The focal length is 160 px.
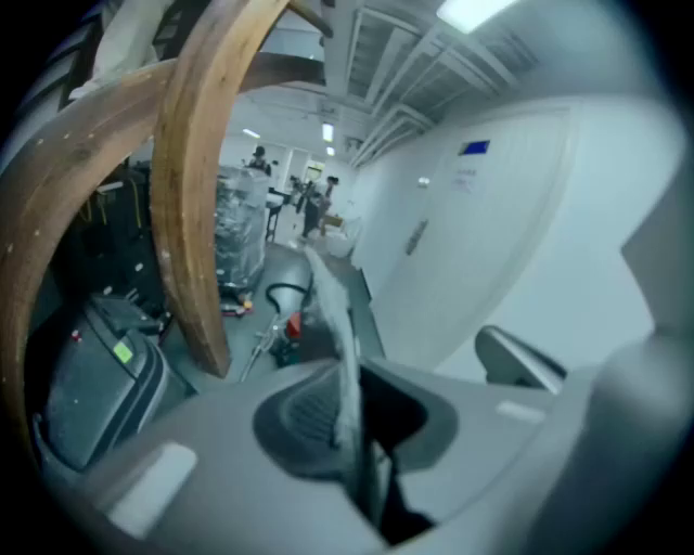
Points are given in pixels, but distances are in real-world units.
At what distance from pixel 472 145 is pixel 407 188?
945 mm

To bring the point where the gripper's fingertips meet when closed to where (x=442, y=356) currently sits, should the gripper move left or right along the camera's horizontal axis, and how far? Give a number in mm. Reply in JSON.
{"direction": "right", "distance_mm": 533}

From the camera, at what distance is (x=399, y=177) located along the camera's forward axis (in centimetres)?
198.9

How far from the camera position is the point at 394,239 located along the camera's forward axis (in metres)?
1.773

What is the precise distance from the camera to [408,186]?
5.578ft

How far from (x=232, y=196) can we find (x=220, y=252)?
1.209 feet

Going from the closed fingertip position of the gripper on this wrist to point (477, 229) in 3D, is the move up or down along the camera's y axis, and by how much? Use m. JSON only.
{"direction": "up", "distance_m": 0.331}

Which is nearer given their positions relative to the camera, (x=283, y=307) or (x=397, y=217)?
(x=283, y=307)

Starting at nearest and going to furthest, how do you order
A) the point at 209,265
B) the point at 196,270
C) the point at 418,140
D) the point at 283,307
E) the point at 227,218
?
the point at 196,270, the point at 209,265, the point at 227,218, the point at 283,307, the point at 418,140

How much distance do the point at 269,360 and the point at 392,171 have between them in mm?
2910

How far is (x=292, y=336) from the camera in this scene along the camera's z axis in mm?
805

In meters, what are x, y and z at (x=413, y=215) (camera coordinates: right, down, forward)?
(0.637, -0.617, 1.474)

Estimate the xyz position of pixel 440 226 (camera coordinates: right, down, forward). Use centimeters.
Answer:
(67.2, -38.2, 106.9)

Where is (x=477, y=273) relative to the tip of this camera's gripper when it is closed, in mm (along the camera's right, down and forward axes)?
(667, -79, 617)

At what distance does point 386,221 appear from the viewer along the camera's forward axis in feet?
6.901

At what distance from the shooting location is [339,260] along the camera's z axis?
303.5 cm

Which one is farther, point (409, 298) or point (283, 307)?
point (283, 307)

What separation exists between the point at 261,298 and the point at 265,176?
1.052 metres

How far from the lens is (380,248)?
2.112 meters

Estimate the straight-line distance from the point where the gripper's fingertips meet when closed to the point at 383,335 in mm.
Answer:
1498

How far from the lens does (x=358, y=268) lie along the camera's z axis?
9.237ft

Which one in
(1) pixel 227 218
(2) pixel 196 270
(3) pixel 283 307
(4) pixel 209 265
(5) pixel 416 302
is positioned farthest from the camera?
(3) pixel 283 307

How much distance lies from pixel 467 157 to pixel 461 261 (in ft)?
2.558

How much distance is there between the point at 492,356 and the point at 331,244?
347.3 cm

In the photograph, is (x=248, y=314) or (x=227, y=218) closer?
(x=227, y=218)

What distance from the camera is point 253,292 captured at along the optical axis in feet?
4.533

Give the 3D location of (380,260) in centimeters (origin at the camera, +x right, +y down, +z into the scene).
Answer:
(40.1, -22.4, 202.0)
